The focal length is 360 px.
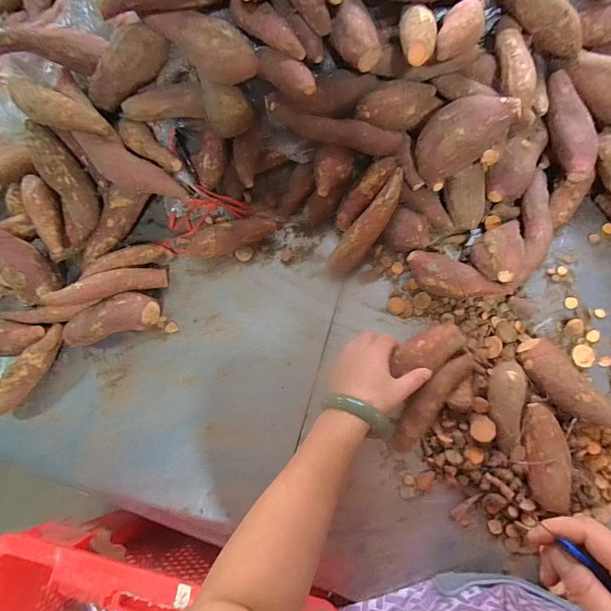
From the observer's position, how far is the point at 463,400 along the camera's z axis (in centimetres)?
45.8

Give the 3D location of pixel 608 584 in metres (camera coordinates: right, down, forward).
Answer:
(0.208, 0.192, 0.250)

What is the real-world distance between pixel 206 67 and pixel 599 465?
69.7cm

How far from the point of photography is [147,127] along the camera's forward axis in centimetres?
53.6

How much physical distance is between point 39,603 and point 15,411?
261 mm

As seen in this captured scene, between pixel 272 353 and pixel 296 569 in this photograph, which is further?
pixel 272 353

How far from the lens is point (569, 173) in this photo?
49.1 cm

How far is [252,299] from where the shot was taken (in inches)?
21.93

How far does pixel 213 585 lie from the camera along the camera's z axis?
30.6 centimetres

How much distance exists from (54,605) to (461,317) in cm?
69.8

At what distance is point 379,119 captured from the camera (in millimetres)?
484

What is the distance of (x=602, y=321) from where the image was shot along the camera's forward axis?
491 mm

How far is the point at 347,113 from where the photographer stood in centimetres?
48.3

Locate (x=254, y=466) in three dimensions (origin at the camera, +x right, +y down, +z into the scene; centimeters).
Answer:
(-7.0, 22.1, 50.1)

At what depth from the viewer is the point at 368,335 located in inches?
18.60

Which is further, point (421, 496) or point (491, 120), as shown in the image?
point (421, 496)

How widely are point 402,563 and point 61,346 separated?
57.2 cm

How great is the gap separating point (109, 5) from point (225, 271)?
0.34 metres

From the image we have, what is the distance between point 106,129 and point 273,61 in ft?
0.80

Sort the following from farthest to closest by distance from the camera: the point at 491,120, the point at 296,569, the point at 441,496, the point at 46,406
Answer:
the point at 46,406
the point at 441,496
the point at 491,120
the point at 296,569

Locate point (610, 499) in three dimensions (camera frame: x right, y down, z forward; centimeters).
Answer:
(36.6, 23.3, 43.8)

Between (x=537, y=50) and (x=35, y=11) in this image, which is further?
(x=35, y=11)

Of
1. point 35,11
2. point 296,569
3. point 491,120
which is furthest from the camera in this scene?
point 35,11
